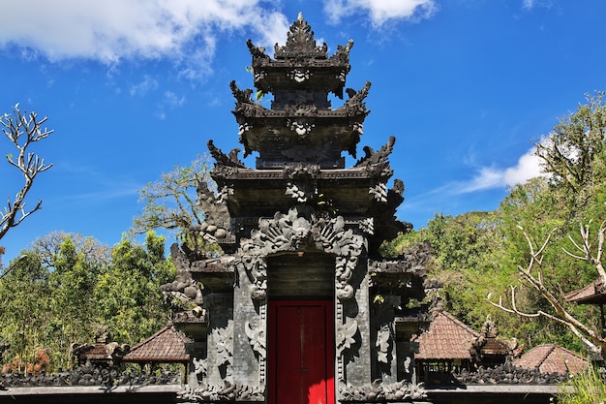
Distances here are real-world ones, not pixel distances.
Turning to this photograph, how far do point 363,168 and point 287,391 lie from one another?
4725mm

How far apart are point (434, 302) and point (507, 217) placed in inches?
720

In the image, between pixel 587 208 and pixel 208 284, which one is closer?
pixel 208 284

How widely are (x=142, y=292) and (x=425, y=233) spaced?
2363 cm

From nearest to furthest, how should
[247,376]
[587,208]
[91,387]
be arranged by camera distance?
[247,376]
[91,387]
[587,208]

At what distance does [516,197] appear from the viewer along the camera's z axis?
31203 mm

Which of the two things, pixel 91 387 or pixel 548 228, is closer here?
pixel 91 387

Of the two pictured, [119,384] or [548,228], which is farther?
[548,228]

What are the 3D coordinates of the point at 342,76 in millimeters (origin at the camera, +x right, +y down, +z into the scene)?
(947, -3039, 12359)

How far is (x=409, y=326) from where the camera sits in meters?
10.5

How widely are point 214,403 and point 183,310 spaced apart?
2378 millimetres

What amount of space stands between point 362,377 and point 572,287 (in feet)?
58.7

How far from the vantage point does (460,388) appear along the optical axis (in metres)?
12.9

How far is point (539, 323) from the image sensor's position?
25.6 meters

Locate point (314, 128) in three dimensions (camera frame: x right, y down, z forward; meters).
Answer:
(0.25, -1.64, 11.41)

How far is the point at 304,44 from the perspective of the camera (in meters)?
12.6

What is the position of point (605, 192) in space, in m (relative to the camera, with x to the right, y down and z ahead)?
(12.87, -0.41, 21.77)

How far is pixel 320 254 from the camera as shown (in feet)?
33.9

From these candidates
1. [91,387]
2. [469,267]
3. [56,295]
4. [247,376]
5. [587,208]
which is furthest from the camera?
[469,267]

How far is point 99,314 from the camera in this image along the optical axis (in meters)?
27.8

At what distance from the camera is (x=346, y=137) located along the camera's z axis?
11.7 m

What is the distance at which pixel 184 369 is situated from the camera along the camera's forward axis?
16.9 m

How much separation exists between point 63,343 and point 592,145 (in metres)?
31.4
